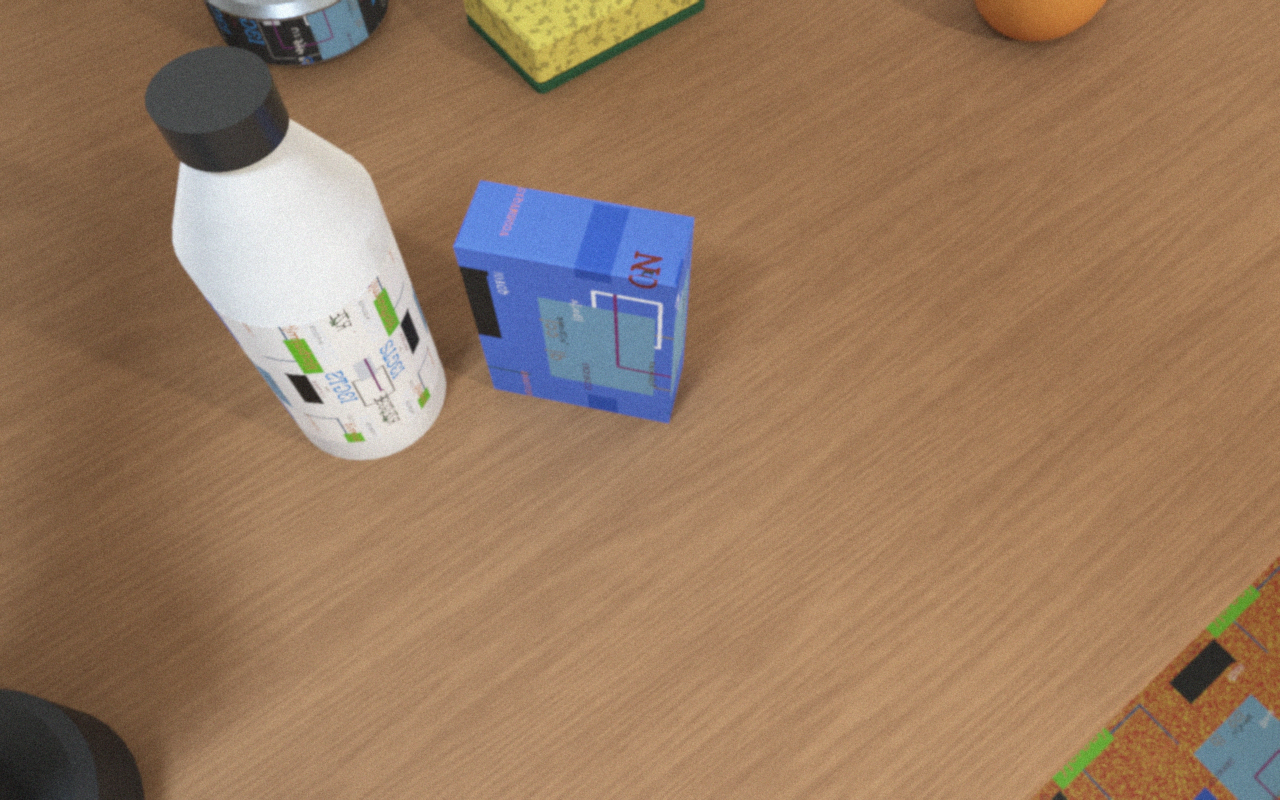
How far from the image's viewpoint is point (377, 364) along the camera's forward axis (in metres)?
0.292

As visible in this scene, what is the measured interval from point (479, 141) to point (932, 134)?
209 millimetres

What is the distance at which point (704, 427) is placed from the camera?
0.344m

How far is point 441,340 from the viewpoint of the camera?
0.363 meters

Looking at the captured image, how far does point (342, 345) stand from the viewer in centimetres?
27.4

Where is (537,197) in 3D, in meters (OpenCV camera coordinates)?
(-0.032, -0.063, 0.282)

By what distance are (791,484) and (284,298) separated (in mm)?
185

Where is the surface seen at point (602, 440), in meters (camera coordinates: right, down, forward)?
(-0.014, 0.015, 0.341)

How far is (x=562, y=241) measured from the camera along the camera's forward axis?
0.899 feet

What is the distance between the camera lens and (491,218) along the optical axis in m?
0.278

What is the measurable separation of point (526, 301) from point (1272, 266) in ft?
1.039

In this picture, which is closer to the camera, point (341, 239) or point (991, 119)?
point (341, 239)

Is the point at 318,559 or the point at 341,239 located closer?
the point at 341,239

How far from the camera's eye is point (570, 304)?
28.7 centimetres

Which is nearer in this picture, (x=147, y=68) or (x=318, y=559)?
(x=318, y=559)

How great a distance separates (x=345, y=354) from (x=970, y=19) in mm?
360

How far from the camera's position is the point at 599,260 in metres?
0.271
